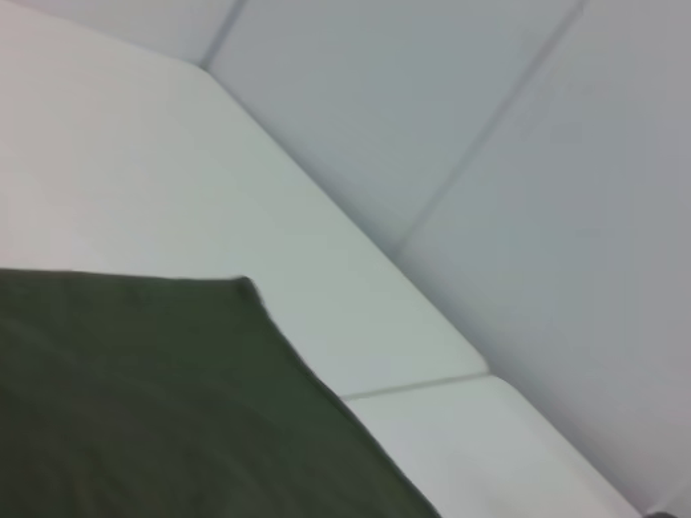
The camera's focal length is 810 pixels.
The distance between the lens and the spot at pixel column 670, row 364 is 0.826 meters.
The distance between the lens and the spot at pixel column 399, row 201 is 0.993 meters.
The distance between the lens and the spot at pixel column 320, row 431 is 0.556 meters.
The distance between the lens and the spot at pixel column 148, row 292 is 0.563 meters.
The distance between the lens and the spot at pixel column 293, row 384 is 0.583 meters.
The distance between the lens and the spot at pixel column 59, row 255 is 0.551 meters.
